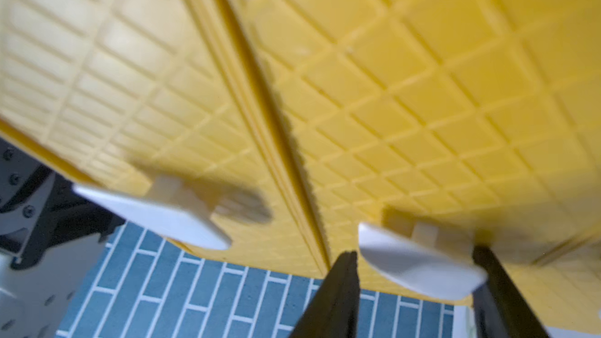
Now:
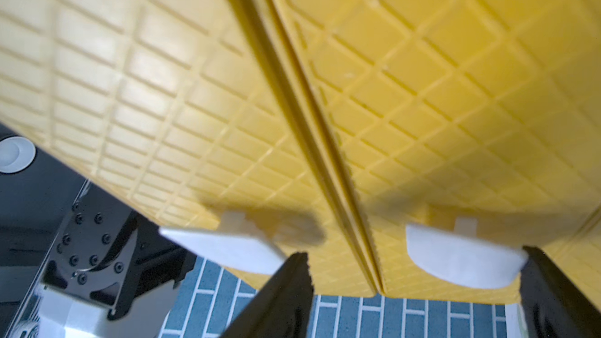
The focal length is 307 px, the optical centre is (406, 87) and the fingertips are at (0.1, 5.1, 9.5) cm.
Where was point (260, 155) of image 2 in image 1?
[196, 122]
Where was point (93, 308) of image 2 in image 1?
out of view
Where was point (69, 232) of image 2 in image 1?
out of view
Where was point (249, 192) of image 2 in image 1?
[185, 160]
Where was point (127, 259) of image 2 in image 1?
[40, 204]
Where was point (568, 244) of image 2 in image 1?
[530, 266]
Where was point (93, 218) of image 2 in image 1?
[2, 153]
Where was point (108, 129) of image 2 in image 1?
[2, 61]
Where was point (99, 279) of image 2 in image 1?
[3, 223]
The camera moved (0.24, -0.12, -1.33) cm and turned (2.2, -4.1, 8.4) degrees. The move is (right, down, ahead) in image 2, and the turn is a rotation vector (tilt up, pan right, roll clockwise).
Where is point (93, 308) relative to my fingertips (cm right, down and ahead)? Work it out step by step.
In image 1: out of view, so can't triangulate
Depth ~ 20.9 cm
Right of the camera ~ -21.5 cm
Down from the camera ~ 14.1 cm
Offset = (right, down, depth) - fingertips = (-21.5, 14.1, 20.9) - (0.1, 5.1, 9.5) = (-21.6, 9.0, 11.4) cm
If I closed now, would that point be between the fingertips? no
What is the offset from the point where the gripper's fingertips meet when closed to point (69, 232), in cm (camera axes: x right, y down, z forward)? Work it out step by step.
In image 1: out of view, so can't triangulate
Depth ~ 19.7 cm
Right of the camera ~ -21.8 cm
Down from the camera ~ 8.7 cm
Offset = (right, down, depth) - fingertips = (-21.8, 8.7, 19.7) - (0.1, 5.1, 9.5) = (-21.9, 3.6, 10.2) cm
If I closed now, would that point be between the fingertips? no
